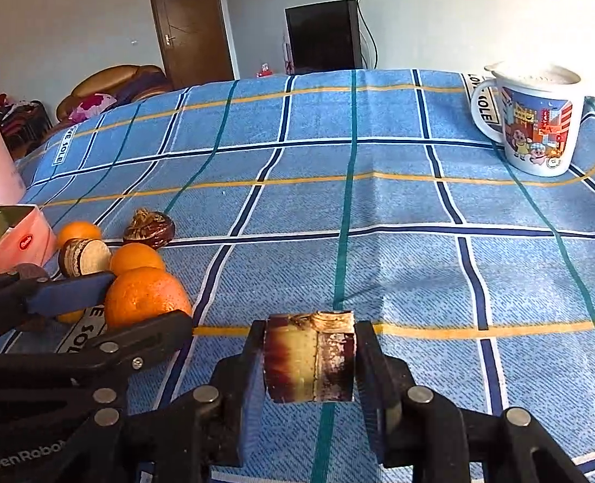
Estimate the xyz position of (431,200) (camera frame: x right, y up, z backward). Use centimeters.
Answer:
(10.1, 3.1, -23.6)

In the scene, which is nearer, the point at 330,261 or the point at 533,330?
the point at 533,330

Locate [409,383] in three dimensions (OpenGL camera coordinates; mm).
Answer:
(29, -37, -78)

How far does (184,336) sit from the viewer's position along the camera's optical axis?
5.58 inches

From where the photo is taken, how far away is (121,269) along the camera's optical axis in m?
0.181

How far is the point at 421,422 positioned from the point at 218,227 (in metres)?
0.212

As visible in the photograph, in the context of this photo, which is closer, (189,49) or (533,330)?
(533,330)

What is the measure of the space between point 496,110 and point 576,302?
10.16 inches

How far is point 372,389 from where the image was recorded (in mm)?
77

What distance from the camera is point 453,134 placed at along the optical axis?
0.319 metres

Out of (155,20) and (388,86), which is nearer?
(388,86)

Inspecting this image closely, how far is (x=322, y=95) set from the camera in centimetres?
36.6

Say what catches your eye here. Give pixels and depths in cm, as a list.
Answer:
- mug (536, 118): 22.0 cm

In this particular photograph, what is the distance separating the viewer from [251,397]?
0.078 meters

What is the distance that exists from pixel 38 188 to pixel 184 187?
331 millimetres

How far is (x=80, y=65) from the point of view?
3.059 m

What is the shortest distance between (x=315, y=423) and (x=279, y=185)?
0.204 metres

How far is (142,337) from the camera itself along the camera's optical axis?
0.119m
